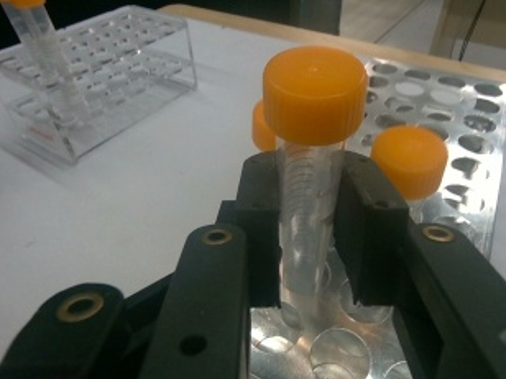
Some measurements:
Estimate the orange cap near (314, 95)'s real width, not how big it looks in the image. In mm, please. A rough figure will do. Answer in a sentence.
The span of the orange cap near (314, 95) from edge to edge is 19 mm.

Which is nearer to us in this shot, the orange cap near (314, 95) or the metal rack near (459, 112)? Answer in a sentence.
Out of the orange cap near (314, 95) and the metal rack near (459, 112), closest to the camera is the orange cap.

